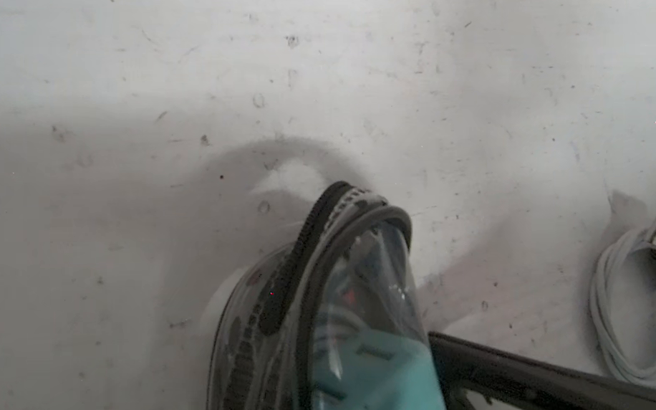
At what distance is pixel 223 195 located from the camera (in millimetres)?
131

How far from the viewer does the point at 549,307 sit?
205 mm

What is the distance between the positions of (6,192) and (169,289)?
4.4 cm

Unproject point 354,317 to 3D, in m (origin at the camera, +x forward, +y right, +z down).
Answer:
(0.114, 0.005, 0.024)

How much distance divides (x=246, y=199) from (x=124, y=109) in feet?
0.13

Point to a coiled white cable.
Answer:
[633,318]

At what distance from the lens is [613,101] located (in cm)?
23.6

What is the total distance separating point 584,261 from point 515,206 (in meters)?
0.05

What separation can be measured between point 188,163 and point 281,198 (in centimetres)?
2.9

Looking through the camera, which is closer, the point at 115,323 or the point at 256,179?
the point at 115,323

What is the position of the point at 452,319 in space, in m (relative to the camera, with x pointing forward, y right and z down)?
(0.177, 0.042, 0.037)

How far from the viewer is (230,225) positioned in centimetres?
13.2

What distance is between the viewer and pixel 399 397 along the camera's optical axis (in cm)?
11.7

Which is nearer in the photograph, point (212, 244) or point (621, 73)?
point (212, 244)

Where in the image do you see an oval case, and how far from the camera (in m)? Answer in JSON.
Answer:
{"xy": [304, 393], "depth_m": 0.103}

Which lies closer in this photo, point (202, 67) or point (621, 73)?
point (202, 67)

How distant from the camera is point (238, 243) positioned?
133 mm

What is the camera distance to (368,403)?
0.11 meters

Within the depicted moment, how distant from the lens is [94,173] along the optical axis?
0.11 metres
